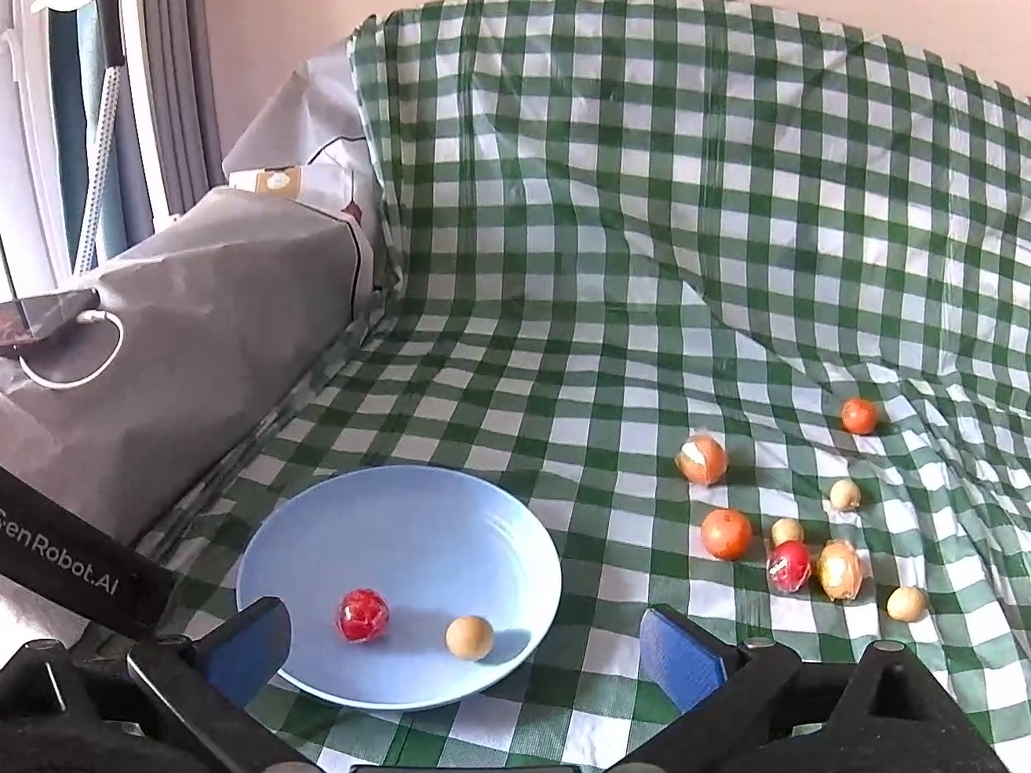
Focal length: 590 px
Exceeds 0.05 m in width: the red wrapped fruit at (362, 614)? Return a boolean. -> False
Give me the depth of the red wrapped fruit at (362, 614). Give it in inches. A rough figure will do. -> Approximately 13 in
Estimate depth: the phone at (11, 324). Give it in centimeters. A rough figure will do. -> Approximately 32 cm
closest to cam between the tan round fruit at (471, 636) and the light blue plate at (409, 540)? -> The tan round fruit
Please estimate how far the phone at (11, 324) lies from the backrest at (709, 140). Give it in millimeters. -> Approximately 699 mm
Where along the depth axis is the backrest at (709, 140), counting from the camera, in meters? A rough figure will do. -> Approximately 0.55 m
